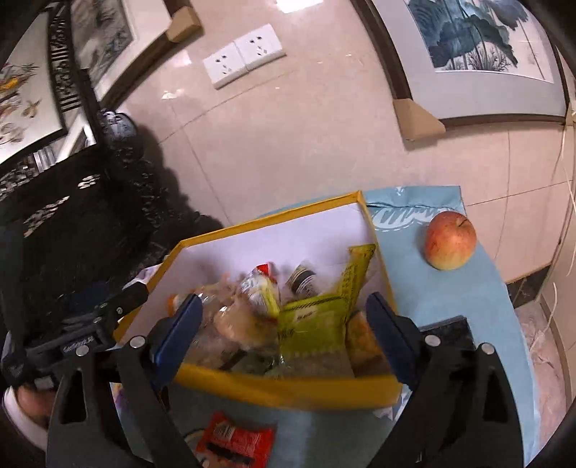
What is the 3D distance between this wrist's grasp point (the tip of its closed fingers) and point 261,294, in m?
0.106

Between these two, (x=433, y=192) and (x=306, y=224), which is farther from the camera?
(x=433, y=192)

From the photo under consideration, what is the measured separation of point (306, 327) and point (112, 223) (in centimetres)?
54.3

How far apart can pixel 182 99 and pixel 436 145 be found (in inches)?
23.24

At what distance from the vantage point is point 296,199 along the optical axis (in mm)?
522

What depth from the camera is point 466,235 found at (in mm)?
207

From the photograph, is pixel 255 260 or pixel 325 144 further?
pixel 325 144

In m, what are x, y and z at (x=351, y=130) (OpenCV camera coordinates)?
(0.135, -0.215, 0.404)

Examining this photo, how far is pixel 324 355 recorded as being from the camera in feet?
0.526

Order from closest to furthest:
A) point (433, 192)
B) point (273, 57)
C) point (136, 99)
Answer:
point (273, 57) → point (433, 192) → point (136, 99)

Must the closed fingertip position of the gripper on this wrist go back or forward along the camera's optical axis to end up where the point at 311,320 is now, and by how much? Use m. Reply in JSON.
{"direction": "forward", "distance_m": 0.059}

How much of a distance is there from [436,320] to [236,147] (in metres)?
0.497

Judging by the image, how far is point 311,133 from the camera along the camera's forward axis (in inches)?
16.67

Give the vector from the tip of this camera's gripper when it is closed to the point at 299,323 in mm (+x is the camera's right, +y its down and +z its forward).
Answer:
(12, 44, 64)

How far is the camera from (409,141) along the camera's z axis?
1.263 ft

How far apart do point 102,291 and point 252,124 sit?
41.9 cm

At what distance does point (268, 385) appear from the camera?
0.382ft

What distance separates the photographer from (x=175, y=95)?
16.11 inches

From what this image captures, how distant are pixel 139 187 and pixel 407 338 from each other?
0.623 meters

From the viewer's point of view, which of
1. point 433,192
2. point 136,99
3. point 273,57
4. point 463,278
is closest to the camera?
point 463,278

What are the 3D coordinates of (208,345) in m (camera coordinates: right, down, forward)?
(-0.080, 0.114, 0.200)

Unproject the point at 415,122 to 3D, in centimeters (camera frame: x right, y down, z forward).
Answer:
(24.0, -20.9, 31.8)

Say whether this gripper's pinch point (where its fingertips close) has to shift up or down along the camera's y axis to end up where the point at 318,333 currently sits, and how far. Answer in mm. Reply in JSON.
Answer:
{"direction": "down", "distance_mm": 48}

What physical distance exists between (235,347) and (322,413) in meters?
0.116

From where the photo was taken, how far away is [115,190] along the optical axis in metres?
0.457

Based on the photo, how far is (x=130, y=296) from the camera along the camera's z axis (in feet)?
0.455

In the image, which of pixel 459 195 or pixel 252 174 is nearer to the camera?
pixel 459 195
